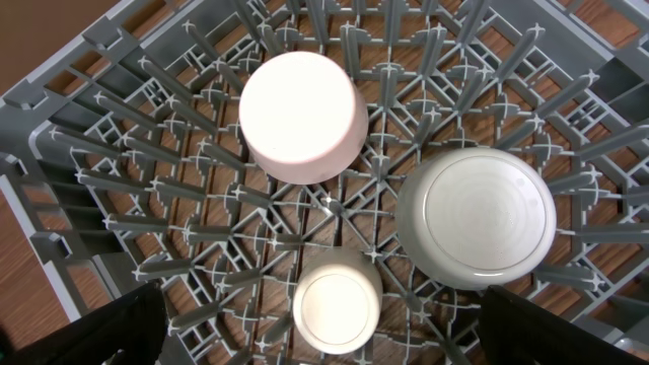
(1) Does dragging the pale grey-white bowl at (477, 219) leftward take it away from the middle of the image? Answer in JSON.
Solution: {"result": "no"}
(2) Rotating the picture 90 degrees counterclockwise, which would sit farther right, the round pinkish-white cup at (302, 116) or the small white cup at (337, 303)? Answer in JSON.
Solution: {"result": "the small white cup"}
